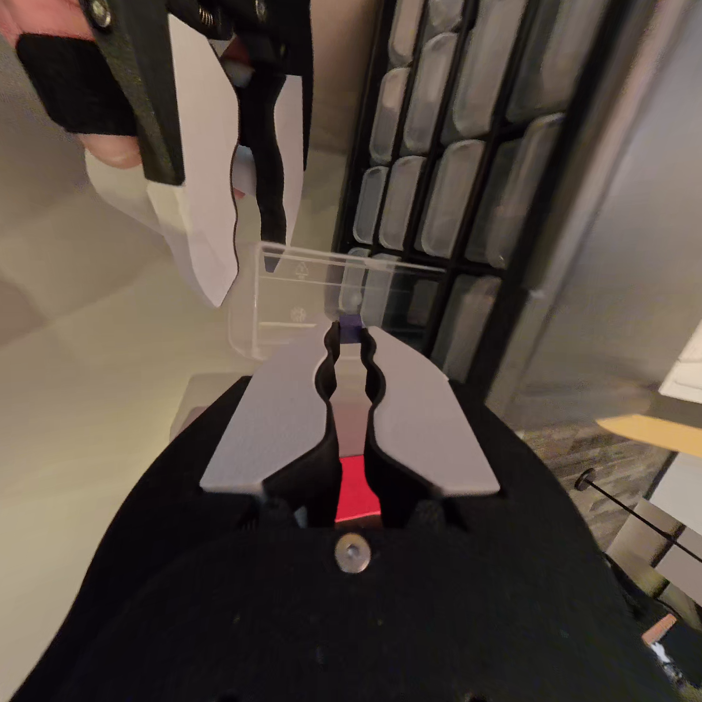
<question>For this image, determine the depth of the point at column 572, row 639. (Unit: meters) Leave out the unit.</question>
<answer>0.041</answer>
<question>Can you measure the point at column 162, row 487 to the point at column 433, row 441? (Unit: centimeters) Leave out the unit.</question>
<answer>6.2</answer>
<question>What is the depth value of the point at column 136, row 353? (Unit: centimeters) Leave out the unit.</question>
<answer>25.5</answer>
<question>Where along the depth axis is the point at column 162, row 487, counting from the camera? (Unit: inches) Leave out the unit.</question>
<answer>2.4</answer>
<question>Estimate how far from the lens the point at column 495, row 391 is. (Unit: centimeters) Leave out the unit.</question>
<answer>12.0</answer>
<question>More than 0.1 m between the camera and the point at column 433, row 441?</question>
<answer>No</answer>
